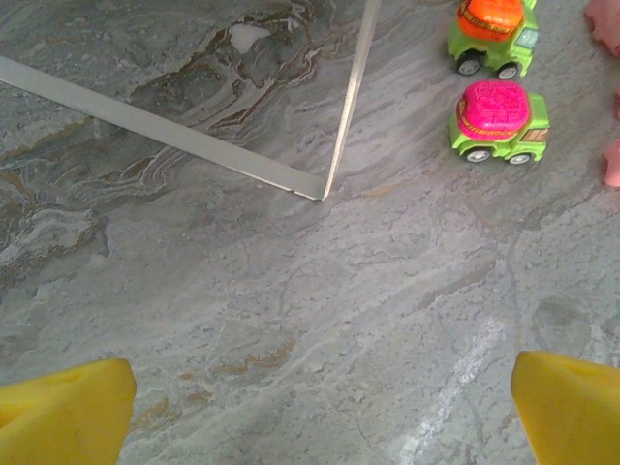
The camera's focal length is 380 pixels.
camera-nearest of the surface at [433, 56] and the surface at [20, 141]	surface at [20, 141]
the surface at [157, 398] z distance from camera (inches)	5.9
the surface at [383, 58] depth estimate (inches)	8.4
the surface at [587, 336] camera depth (inches)	7.0
